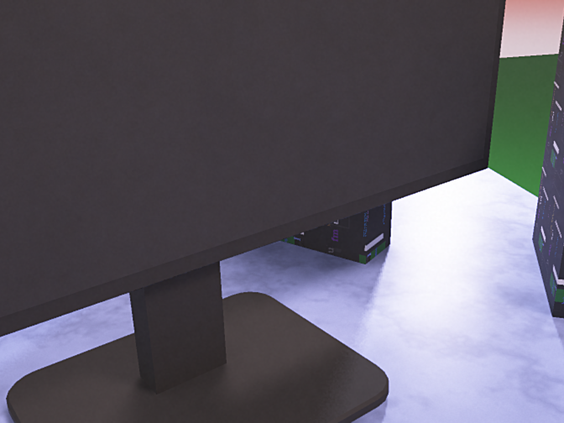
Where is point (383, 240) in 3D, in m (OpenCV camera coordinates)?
(0.099, 0.028, 0.615)

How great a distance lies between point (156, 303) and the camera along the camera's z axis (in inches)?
15.11

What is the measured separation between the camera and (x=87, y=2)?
0.296 meters

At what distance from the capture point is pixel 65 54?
0.296 metres

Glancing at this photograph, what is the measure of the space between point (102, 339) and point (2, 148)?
0.765 ft

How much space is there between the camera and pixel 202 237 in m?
0.379

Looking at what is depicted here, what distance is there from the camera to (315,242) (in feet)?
2.030

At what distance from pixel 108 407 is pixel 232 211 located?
0.149 m

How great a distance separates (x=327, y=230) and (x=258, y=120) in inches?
9.63

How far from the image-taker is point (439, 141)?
1.625 ft

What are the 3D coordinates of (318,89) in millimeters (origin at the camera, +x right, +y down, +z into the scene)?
(23, -79, 402)

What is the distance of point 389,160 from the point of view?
466mm

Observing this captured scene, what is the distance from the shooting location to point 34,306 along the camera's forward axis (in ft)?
1.063

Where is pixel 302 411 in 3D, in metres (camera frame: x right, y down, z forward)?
(0.013, 0.125, 0.389)

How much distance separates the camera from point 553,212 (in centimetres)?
53.2

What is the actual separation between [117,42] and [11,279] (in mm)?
133

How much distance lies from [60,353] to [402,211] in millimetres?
409
